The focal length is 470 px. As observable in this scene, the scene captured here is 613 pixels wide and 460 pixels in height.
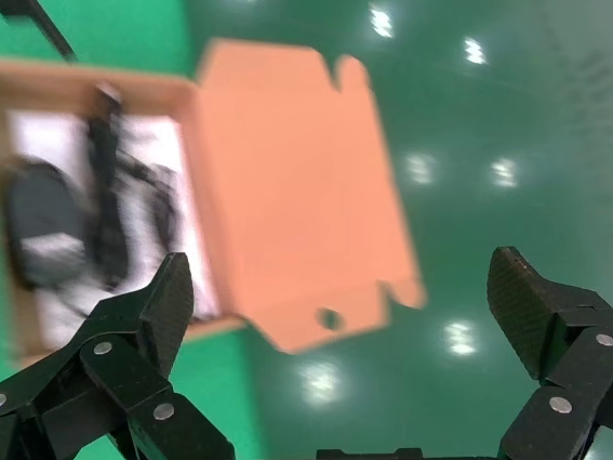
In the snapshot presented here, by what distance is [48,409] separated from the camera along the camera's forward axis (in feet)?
0.297

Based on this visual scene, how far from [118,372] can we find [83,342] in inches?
0.65

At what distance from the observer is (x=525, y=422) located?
7.6 cm

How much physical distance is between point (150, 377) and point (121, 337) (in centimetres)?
2.0

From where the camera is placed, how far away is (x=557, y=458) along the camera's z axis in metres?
0.069

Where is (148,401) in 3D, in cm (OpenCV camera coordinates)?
(-2.8, 3.1, 8.4)

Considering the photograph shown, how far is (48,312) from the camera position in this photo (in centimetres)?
38.9

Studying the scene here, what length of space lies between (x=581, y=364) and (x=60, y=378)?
104mm

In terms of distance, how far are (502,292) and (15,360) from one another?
14.63 inches

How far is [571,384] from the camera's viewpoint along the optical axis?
0.277 ft

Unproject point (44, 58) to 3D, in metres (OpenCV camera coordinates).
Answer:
(-0.249, -0.163, 0.451)

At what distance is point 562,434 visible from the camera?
0.241 feet

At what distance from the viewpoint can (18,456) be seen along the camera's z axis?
79 mm

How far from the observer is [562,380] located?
0.086 metres

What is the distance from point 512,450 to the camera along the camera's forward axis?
0.071 m

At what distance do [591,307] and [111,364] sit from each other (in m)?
0.110

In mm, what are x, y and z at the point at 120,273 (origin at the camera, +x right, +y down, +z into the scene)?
(-167, 39, 423)
